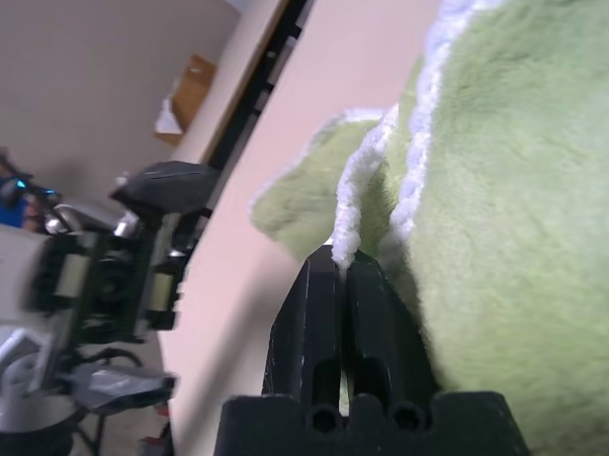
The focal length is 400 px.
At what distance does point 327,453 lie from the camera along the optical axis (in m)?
0.055

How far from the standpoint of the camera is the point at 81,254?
17.5cm

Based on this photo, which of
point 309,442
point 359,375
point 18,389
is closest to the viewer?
point 309,442

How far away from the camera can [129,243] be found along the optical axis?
19.4cm

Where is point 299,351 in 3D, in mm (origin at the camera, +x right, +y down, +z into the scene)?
(-1, 25, 80)

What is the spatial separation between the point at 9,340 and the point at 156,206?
0.146m

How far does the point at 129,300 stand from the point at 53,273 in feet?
0.114

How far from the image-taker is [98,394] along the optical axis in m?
0.153

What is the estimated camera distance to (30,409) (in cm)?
24.5

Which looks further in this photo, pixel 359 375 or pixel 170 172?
pixel 170 172

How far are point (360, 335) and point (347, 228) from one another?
4.5cm

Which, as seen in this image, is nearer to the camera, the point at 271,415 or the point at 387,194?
the point at 271,415

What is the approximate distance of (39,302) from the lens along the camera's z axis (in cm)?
16.4

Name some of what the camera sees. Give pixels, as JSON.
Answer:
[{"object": "towel", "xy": [504, 216]}]

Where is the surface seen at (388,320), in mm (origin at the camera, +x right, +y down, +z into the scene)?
(18, 20, 87)

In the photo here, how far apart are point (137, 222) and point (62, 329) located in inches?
2.25

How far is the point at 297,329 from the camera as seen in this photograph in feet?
0.285

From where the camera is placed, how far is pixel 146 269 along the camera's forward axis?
0.626 feet
